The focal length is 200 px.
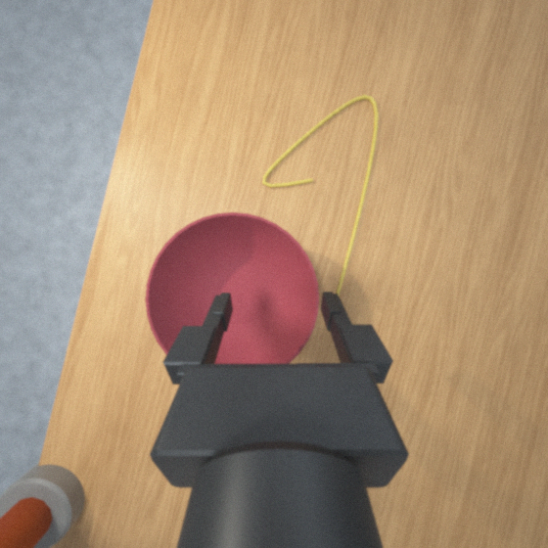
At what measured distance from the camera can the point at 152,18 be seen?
0.253 meters

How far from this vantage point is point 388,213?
0.264 metres

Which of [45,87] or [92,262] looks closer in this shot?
[92,262]

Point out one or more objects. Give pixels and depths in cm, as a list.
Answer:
- bowl (252, 280): 25.6 cm

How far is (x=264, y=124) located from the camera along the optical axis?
0.259 meters

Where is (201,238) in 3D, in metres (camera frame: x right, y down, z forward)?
(-0.083, -0.041, 0.226)

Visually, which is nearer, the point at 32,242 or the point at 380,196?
the point at 380,196

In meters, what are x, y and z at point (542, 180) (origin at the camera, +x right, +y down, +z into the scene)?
(0.366, -0.127, 0.270)

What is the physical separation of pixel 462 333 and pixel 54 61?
1.719 m

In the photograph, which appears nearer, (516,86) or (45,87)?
(516,86)

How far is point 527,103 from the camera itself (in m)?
0.268

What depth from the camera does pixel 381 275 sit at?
26.5 cm

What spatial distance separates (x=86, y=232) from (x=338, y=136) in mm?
1123

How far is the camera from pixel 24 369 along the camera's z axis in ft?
2.920

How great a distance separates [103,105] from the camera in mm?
889

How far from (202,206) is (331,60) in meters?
0.257

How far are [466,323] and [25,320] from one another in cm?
151.5

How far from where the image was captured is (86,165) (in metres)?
0.889
